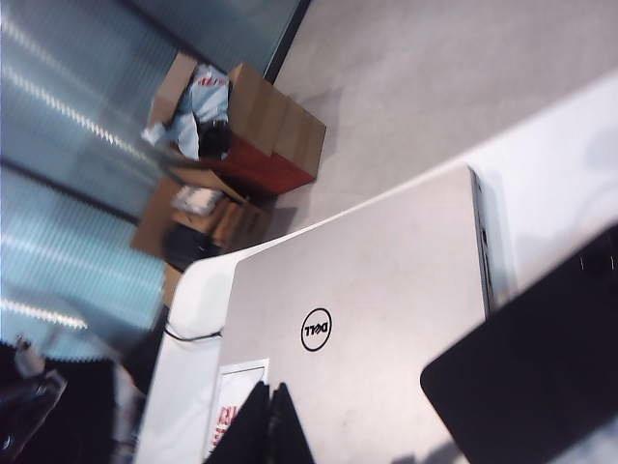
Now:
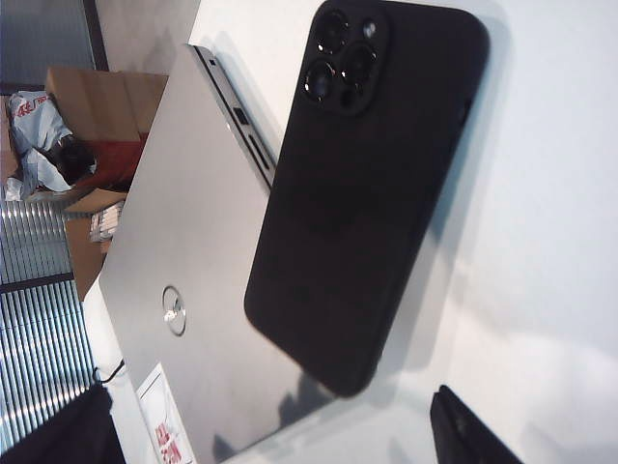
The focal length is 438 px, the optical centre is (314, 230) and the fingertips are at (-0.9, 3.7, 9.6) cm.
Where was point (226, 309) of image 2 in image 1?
[382, 360]
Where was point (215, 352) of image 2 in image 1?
[346, 384]
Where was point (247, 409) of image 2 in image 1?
[354, 444]
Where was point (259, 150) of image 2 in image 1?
[488, 268]
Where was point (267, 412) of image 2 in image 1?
[378, 458]
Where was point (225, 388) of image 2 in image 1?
[338, 415]
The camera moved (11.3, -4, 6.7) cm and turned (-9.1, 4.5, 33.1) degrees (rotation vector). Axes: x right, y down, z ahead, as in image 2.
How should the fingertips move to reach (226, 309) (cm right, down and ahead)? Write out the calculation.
Same point in image 1: (382, 360)
Lens distortion: small
Without the rotation = (382, 360) rotated by (9.1, -4.5, -33.1) degrees = (386, 244)
Disparity in x = 386 - 226 = 160 px
Pixels from centre = 386 - 314 = 72 px
Depth = (focal length * move right - pixels from centre * move ahead) / disparity = (438 * 11.3 - 72 * 6.7) / 160 = (4949.4 - 482.4) / 160 = 4467 / 160 = 27.9 cm
Right of the camera = (x - centre x) * depth / focal length = (226 - 314) * 27.9 / 438 = -5.6 cm
Down from the camera = (y - centre y) * depth / focal length = (309 - 230) * 27.9 / 438 = 5.0 cm
Offset = (right, down, depth) - fingertips = (-5.6, 5.0, 27.9) - (-0.9, 3.7, 9.6) = (-4.7, 1.3, 18.3) cm
Between the fingers? no
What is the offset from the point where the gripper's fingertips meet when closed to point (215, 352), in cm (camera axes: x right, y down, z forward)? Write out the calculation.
Same point in image 1: (346, 384)
Lens distortion: small
Without the rotation = (346, 384) rotated by (9.1, -4.5, -33.1) degrees = (369, 281)
Disparity in x = 369 - 215 = 154 px
Pixels from centre = 369 - 314 = 55 px
Depth = (focal length * move right - pixels from centre * move ahead) / disparity = (438 * 11.3 - 55 * 6.7) / 154 = (4949.4 - 368.5) / 154 = 4580.9 / 154 = 29.7 cm
Right of the camera = (x - centre x) * depth / focal length = (215 - 314) * 29.7 / 438 = -6.7 cm
Down from the camera = (y - centre y) * depth / focal length = (352 - 230) * 29.7 / 438 = 8.3 cm
Offset = (right, down, depth) - fingertips = (-6.7, 8.3, 29.7) - (-0.9, 3.7, 9.6) = (-5.8, 4.6, 20.1) cm
Between the fingers? no
